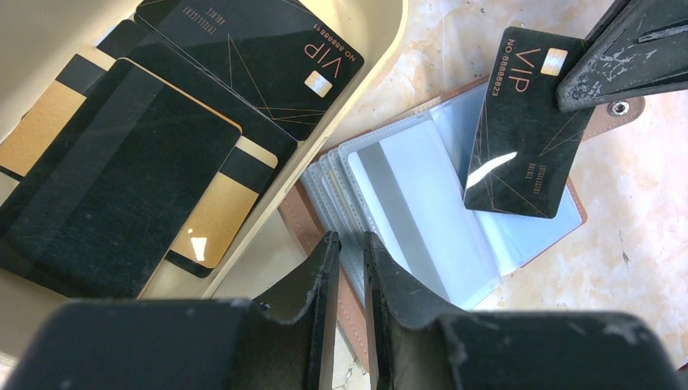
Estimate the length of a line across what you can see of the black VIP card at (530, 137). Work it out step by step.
Actual size ≈ 8.3 cm
Edges: (512, 212), (556, 35)
Size in pixels = sqrt((556 - 512)^2 + (212 - 35)^2) = 182 px
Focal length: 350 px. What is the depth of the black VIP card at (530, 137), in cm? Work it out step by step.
Depth = focal length * actual size / size in pixels = 350 * 8.3 / 182 = 16.0 cm
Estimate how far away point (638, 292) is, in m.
0.229
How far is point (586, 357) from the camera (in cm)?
3.1
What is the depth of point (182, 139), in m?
0.140
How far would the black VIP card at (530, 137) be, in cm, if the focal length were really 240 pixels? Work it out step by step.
Depth = focal length * actual size / size in pixels = 240 * 8.3 / 182 = 10.9 cm
